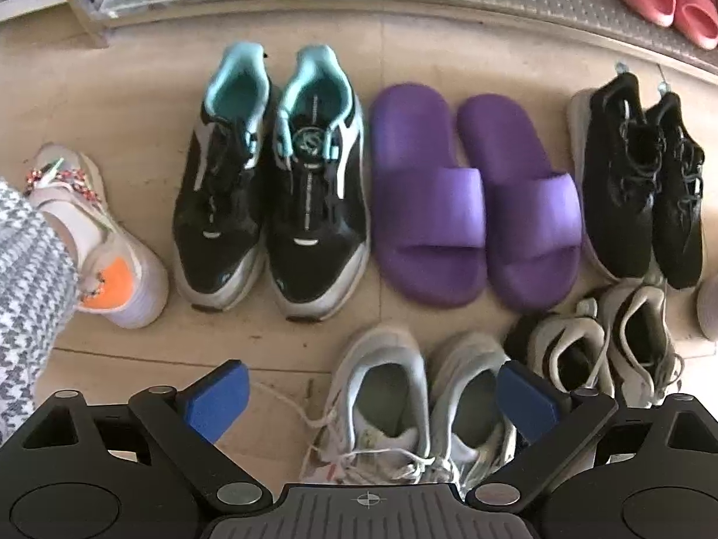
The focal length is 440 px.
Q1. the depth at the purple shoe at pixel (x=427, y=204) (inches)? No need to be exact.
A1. Roughly 15 inches.

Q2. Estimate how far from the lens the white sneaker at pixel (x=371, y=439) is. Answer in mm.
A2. Roughly 331 millimetres.

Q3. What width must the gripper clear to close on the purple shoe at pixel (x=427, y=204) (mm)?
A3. Roughly 108 millimetres.

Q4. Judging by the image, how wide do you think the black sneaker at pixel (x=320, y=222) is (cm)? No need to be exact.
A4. Roughly 8 centimetres.

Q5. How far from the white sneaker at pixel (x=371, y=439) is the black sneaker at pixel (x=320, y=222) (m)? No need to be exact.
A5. Roughly 0.19 metres.

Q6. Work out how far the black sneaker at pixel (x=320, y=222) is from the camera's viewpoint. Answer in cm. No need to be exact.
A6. Roughly 38 centimetres.

